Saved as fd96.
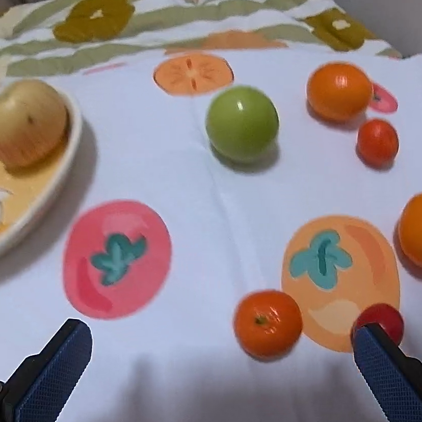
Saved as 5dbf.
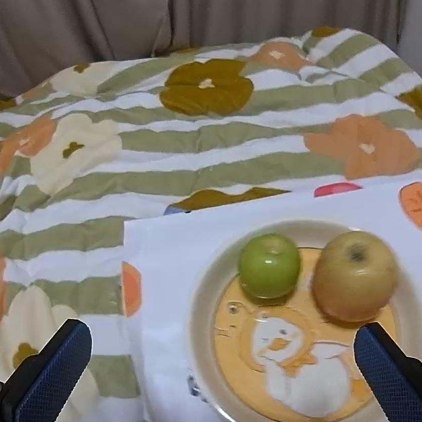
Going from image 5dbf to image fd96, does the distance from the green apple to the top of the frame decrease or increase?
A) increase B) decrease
B
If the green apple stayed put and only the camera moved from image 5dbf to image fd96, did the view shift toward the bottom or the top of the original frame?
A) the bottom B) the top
A
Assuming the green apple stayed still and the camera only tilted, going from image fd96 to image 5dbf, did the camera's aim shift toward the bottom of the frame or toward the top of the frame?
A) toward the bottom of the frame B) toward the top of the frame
B
